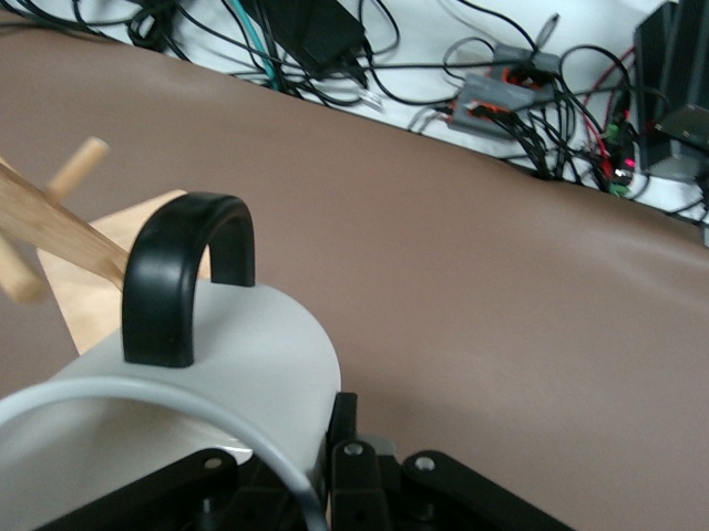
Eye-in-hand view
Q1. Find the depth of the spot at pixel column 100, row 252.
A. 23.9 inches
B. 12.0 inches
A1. B. 12.0 inches

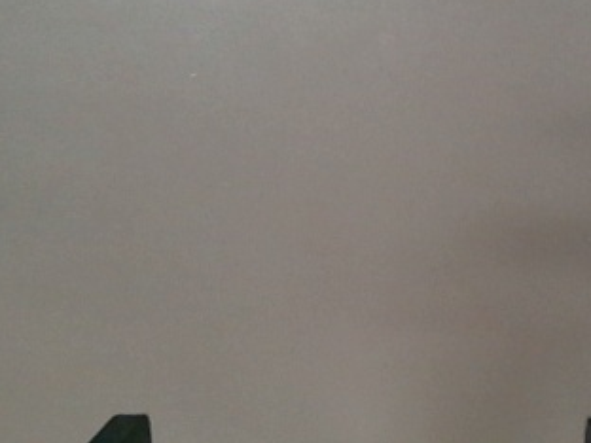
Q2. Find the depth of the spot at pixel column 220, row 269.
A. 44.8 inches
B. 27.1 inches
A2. B. 27.1 inches

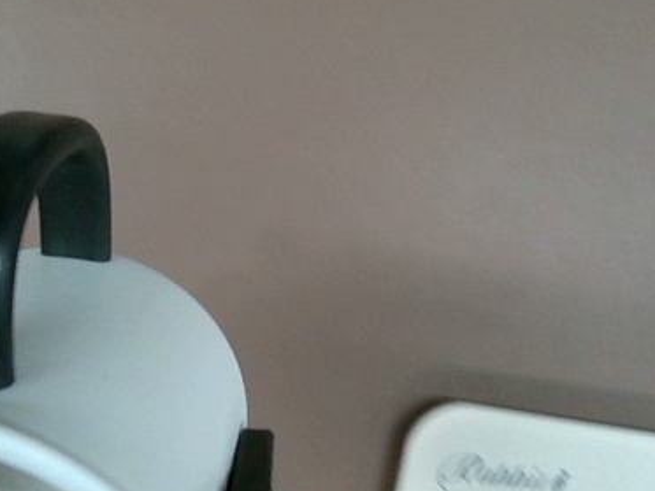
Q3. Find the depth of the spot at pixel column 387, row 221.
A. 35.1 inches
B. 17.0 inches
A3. B. 17.0 inches

